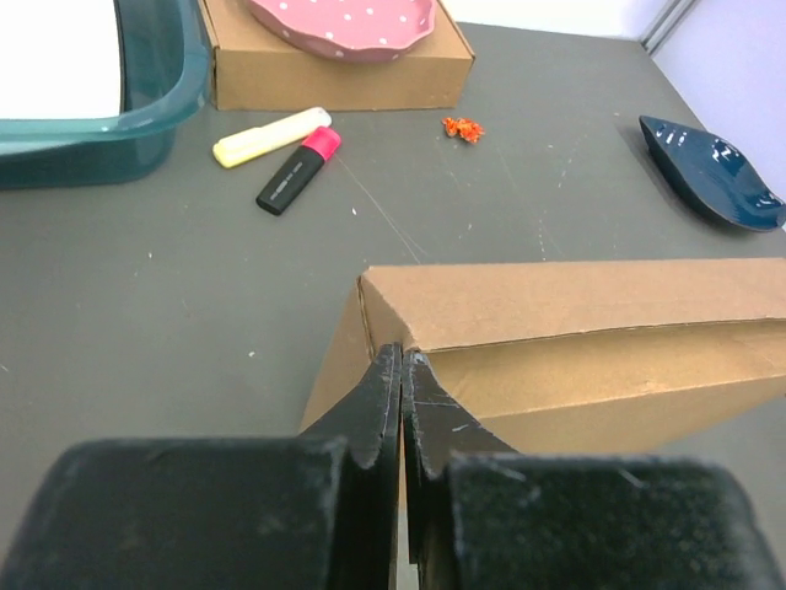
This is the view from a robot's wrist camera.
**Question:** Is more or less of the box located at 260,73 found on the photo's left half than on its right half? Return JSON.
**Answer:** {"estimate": "more"}

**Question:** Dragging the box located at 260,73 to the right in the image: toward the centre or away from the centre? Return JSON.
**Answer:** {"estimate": "toward the centre"}

